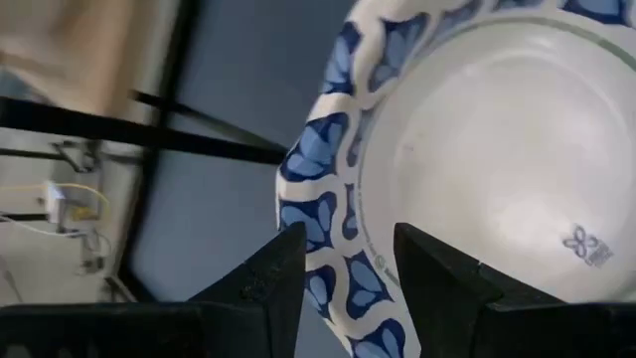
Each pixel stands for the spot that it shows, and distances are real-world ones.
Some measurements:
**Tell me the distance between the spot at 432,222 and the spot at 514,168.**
3.9 centimeters.

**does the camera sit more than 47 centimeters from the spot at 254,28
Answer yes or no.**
No.

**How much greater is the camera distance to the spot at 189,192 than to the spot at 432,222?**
19.6 centimeters.

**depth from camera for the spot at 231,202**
30.1 centimeters.

